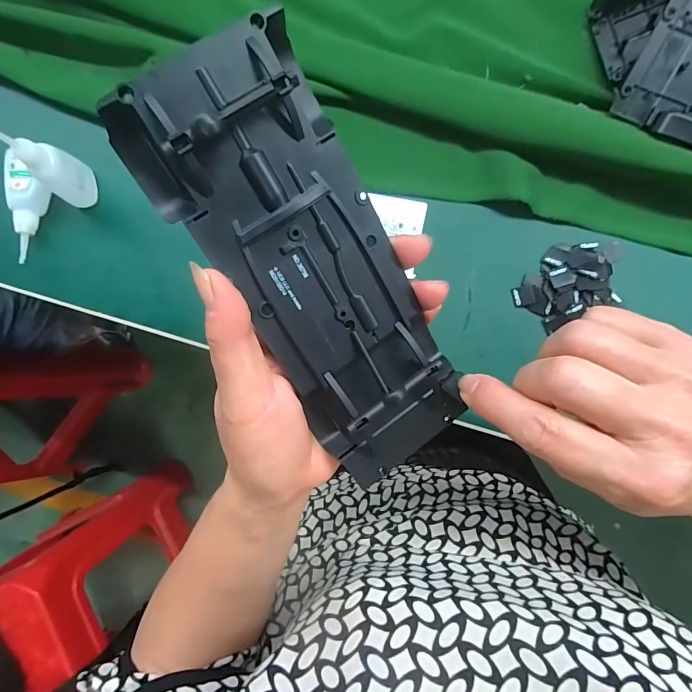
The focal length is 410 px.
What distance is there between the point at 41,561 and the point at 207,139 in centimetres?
83.3

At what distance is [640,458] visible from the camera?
0.155 meters

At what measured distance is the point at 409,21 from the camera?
31.9cm

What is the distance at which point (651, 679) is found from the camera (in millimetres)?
180

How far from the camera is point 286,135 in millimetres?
154

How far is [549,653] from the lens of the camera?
190 millimetres

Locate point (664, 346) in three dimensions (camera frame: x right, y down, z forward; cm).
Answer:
(12.6, 0.0, 16.9)

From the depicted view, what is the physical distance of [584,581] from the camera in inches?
9.57

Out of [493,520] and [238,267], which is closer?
[238,267]

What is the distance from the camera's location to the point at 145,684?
0.766 feet

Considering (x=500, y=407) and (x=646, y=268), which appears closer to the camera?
(x=500, y=407)

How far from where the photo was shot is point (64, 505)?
1031 mm

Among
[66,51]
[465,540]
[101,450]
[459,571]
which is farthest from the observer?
[101,450]

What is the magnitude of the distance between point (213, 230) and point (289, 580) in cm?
27.9

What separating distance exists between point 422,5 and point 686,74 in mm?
187

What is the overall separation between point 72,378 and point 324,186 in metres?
0.985

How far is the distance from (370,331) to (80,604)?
2.548 feet

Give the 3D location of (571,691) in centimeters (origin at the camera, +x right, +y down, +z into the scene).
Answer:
(9.5, 14.6, 18.0)

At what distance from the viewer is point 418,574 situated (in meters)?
0.242

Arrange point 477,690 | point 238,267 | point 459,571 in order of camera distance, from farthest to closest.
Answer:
point 459,571, point 477,690, point 238,267

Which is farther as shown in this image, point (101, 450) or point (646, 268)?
point (101, 450)

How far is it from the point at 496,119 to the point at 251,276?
0.774ft

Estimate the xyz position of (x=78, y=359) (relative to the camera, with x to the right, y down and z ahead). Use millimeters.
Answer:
(-603, 30, 910)
